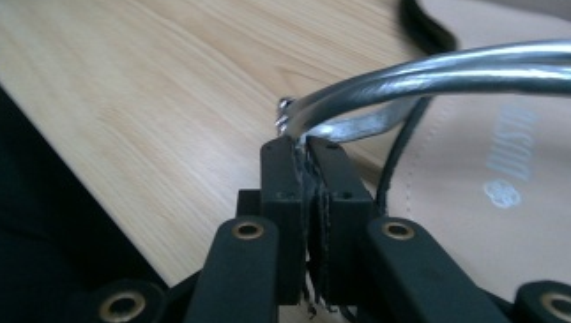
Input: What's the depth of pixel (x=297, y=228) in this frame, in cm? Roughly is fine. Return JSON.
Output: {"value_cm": 8}
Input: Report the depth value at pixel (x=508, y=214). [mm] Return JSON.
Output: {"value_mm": 116}
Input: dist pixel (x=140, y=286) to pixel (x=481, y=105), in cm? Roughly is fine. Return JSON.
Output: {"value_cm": 13}
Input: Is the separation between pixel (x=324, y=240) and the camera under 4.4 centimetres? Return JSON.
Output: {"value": false}
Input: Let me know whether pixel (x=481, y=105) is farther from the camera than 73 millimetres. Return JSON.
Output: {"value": true}
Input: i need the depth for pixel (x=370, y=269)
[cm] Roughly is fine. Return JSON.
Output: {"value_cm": 7}
